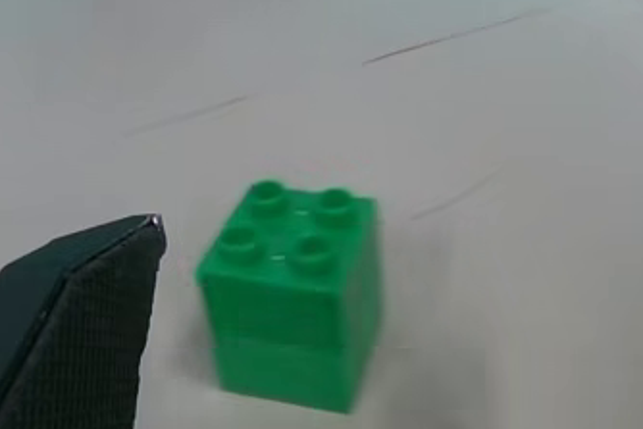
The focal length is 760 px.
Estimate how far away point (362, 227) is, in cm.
16.4
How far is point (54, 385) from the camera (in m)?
0.07
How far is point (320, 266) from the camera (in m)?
0.15
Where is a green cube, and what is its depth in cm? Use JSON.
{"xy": [289, 291], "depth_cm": 15.2}
